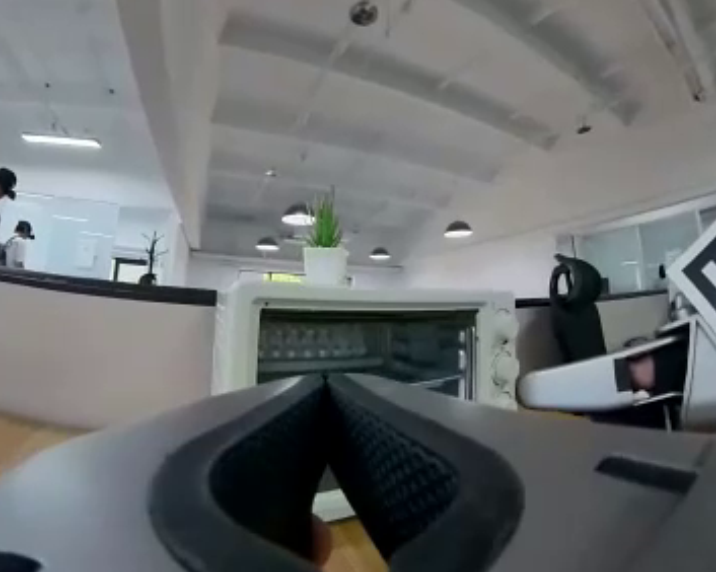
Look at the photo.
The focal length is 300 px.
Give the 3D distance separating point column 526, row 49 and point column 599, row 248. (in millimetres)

Around 4118 mm

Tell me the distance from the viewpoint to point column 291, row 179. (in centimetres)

Around 542.4 cm

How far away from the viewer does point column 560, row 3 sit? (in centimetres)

Around 186.5 cm

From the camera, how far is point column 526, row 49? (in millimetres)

Around 2361 mm

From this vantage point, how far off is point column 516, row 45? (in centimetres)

Around 253.6 cm

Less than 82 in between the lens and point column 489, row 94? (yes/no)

No

